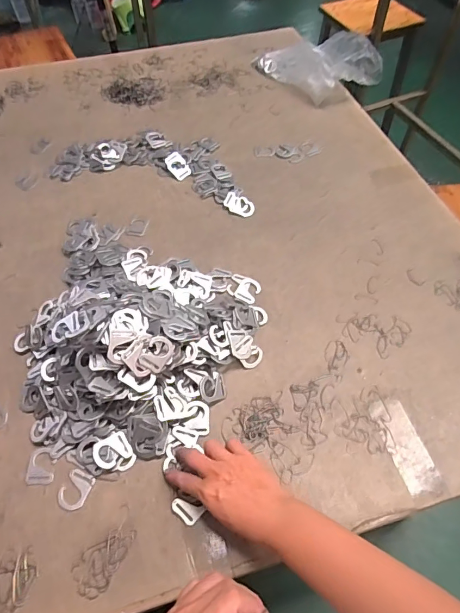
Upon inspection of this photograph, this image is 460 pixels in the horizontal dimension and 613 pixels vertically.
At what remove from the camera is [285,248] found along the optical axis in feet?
2.35

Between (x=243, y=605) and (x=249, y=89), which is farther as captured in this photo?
(x=249, y=89)

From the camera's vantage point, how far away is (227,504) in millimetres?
428

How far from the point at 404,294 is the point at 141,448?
0.46m

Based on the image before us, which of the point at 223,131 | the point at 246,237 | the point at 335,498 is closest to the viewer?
the point at 335,498

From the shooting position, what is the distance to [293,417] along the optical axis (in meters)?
0.56

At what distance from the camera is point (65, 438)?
1.749 ft

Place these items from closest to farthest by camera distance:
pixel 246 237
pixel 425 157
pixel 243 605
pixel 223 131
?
pixel 243 605 → pixel 246 237 → pixel 223 131 → pixel 425 157

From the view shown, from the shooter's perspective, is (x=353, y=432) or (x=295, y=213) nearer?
(x=353, y=432)

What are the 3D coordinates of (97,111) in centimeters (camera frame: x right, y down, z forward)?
(-30.6, -45.2, 95.9)

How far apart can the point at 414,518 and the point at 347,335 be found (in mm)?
797

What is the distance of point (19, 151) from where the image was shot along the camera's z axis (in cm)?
87.6

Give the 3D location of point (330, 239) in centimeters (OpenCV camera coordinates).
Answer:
(17.5, -11.7, 72.1)

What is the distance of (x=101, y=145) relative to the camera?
847 millimetres

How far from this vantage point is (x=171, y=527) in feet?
1.58

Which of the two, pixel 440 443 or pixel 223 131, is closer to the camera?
pixel 440 443

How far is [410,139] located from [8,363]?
2.00 metres

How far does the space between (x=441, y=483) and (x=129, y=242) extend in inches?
23.24

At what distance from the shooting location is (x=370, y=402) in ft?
1.86

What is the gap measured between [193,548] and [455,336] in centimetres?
46.7

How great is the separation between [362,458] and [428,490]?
8.1 centimetres

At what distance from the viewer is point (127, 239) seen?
2.417ft

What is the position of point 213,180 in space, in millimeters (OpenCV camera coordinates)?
(-32, -249, 820)
